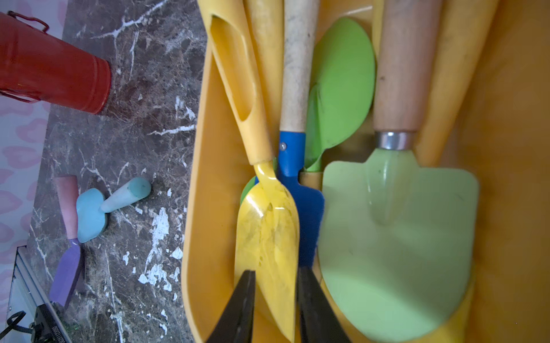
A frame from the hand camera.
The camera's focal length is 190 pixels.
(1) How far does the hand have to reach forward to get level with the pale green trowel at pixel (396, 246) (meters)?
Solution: 0.015 m
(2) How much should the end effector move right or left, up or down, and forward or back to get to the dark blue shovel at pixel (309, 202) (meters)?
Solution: 0.021 m to the right, 0.021 m up, 0.033 m forward
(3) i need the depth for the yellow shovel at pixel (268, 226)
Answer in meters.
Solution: 0.135 m
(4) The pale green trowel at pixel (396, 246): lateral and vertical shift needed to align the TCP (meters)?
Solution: 0.067 m to the right, 0.007 m up
